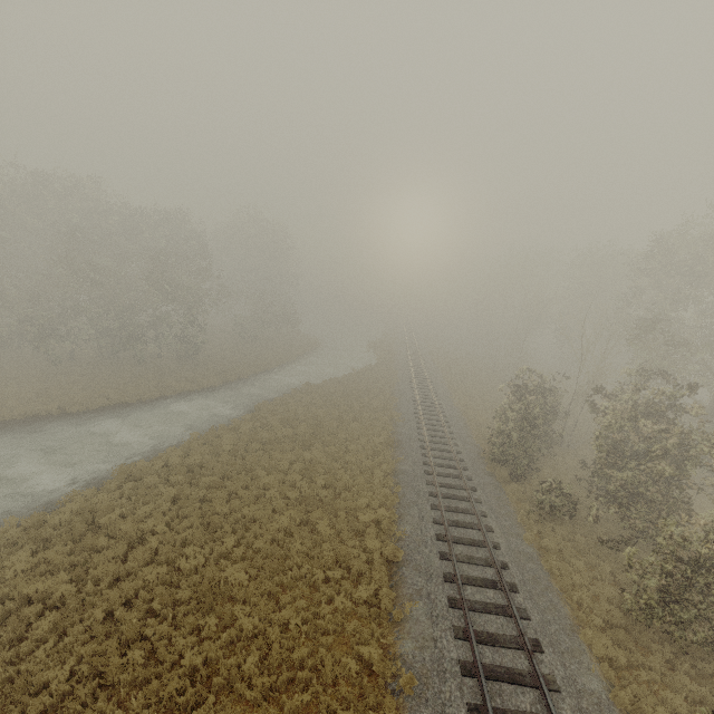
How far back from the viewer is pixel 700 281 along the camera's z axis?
2392 centimetres

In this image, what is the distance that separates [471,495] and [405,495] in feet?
10.2

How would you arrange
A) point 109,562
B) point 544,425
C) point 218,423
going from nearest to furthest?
point 109,562 < point 544,425 < point 218,423

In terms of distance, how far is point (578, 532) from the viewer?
53.1ft

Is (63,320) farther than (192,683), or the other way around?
(63,320)

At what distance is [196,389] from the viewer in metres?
30.1

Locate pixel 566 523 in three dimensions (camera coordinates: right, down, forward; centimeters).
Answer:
(946, 754, 1614)

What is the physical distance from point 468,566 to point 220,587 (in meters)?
8.57

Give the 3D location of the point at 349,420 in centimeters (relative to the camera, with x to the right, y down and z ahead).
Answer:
(-53, 459, 2602)

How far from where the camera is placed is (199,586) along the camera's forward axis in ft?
38.3

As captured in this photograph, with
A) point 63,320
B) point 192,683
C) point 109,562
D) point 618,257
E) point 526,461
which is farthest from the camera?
point 618,257

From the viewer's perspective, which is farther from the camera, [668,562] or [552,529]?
[552,529]

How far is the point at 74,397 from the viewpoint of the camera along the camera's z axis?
83.0 ft

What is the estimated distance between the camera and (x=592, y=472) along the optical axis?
15922 mm

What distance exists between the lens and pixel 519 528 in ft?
51.4

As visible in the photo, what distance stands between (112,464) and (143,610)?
10.1 meters

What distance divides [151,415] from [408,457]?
17.7m

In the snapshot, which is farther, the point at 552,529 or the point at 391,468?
the point at 391,468

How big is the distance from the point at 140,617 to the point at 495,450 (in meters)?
17.7

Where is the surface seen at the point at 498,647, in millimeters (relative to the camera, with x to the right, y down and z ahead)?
(3987, 8211, 10086)

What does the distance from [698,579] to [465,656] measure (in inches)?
258
